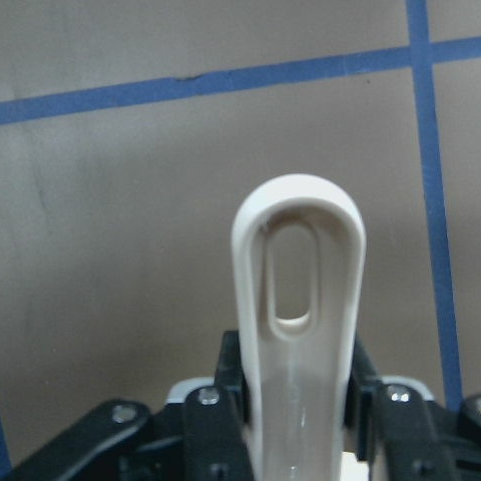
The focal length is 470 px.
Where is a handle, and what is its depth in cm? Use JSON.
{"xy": [296, 360], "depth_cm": 15.5}
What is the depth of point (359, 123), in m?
0.23
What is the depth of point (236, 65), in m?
0.22
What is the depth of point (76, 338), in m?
0.23
